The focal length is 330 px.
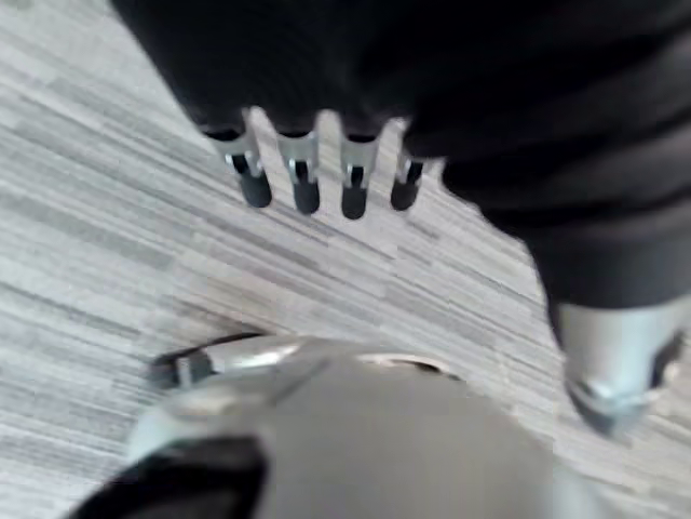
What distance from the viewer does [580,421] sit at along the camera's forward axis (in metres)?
0.750

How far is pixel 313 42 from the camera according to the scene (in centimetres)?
6.9

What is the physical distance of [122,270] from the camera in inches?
18.42

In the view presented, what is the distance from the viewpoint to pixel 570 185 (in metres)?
0.066

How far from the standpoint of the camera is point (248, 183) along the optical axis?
0.181 meters

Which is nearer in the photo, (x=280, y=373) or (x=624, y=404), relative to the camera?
(x=624, y=404)

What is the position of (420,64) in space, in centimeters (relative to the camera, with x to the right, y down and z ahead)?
(1.3, -3.9, 6.2)

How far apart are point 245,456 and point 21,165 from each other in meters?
0.549

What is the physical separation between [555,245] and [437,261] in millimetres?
615

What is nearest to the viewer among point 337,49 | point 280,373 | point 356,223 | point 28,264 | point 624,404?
point 337,49

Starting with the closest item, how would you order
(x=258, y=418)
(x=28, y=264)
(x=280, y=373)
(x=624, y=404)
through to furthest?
1. (x=624, y=404)
2. (x=258, y=418)
3. (x=280, y=373)
4. (x=28, y=264)

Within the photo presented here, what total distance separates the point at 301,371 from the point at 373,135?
148 millimetres

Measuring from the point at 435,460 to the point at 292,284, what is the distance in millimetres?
437

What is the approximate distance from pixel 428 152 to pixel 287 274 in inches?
19.55

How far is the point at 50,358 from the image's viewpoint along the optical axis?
1.396 ft

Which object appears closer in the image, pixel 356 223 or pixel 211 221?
pixel 211 221

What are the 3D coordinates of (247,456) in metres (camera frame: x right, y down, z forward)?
(-0.049, 0.087, 0.152)

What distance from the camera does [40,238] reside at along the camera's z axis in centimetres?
44.0

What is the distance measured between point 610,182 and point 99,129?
2.061 feet

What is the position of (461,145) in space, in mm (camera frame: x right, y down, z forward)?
(24, -28, 73)

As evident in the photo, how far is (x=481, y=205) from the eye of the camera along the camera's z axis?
3.50 inches

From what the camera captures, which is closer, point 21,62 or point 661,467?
point 21,62

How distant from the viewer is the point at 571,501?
0.488 feet
